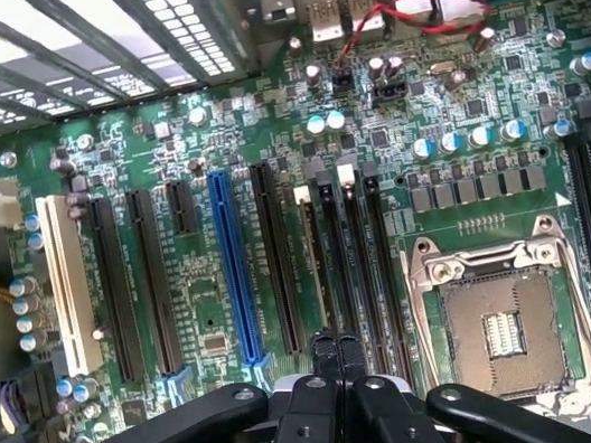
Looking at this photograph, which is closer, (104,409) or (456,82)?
(456,82)

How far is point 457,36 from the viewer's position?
7.84 inches

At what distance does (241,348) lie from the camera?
20.3cm

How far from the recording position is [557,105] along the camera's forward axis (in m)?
0.20

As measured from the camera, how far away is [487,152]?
0.20 m

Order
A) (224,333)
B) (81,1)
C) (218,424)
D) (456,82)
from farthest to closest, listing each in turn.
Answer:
(224,333)
(456,82)
(81,1)
(218,424)

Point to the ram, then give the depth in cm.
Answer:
(317, 262), 20.7 cm

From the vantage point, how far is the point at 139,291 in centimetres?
21.7

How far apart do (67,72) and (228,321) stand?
0.13 metres

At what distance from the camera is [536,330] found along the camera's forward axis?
0.653 feet

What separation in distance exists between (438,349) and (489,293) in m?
0.04

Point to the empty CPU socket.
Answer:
(496, 324)

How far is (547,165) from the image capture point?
7.88 inches

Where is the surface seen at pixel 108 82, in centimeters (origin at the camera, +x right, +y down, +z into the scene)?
(-8.1, -6.0, 19.0)

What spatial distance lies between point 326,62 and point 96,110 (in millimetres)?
115

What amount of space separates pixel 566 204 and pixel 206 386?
0.19m

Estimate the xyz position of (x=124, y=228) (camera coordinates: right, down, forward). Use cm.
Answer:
(-8.4, 0.4, 21.8)

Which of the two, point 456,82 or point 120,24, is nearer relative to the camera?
point 120,24

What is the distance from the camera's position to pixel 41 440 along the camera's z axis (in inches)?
8.08
